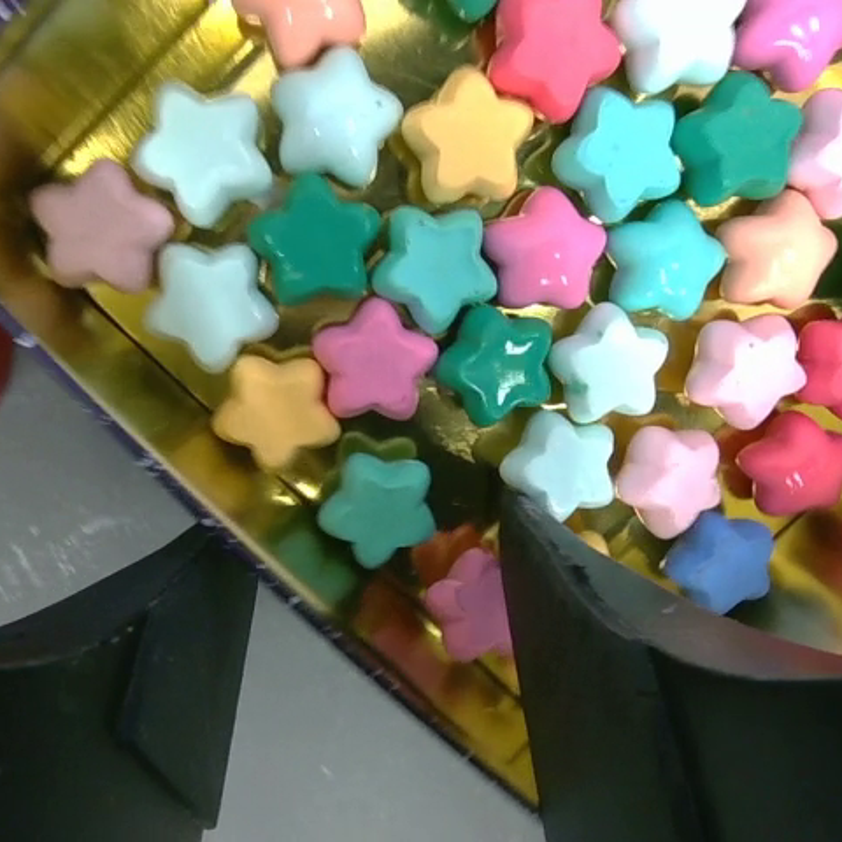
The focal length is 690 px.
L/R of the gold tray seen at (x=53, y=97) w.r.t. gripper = left
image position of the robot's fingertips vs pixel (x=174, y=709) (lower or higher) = higher
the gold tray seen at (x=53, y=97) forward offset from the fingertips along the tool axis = 0.9 inches
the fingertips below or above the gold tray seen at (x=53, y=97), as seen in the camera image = below
